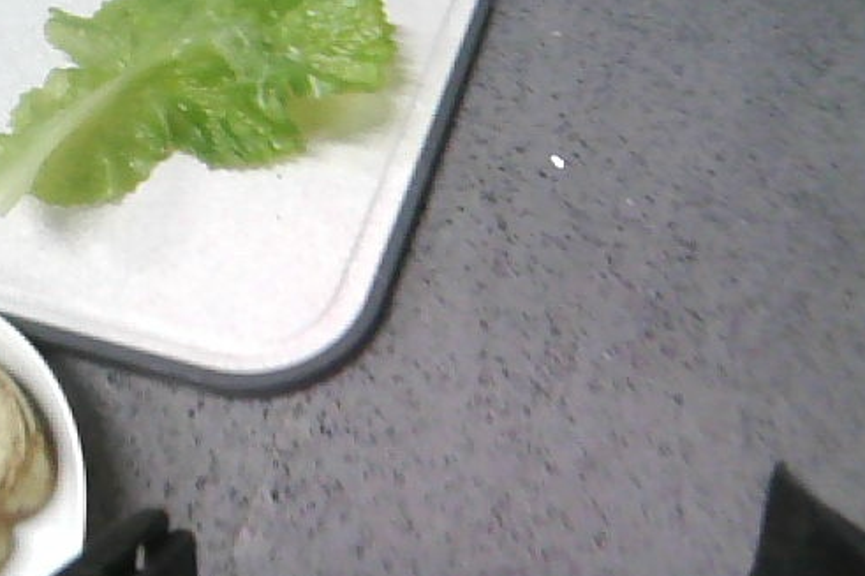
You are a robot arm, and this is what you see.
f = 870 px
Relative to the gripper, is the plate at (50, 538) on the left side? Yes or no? Yes
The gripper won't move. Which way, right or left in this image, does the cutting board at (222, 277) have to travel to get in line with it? right
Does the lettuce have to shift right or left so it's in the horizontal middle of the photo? right
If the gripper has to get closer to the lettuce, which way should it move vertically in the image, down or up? up
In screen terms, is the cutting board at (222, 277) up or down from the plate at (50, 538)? up
